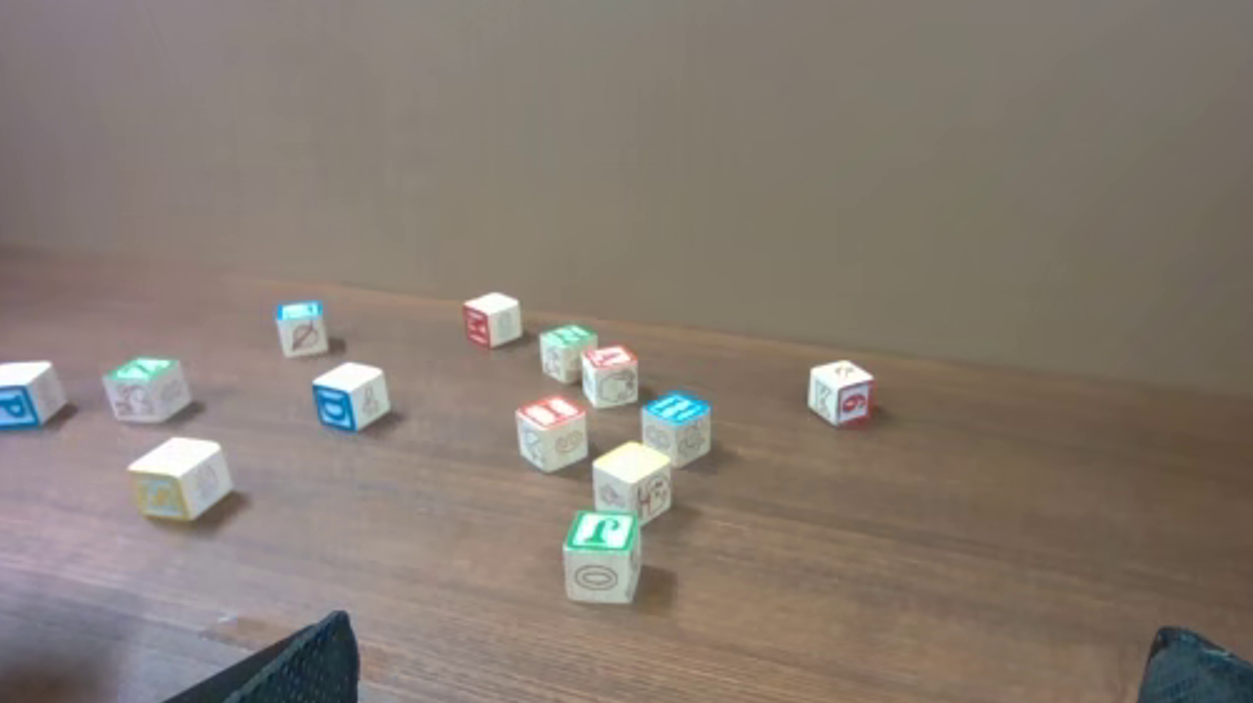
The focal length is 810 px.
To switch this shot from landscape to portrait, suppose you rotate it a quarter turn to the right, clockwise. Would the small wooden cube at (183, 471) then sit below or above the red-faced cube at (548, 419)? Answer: above
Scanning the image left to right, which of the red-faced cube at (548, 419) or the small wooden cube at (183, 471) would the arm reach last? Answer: the red-faced cube
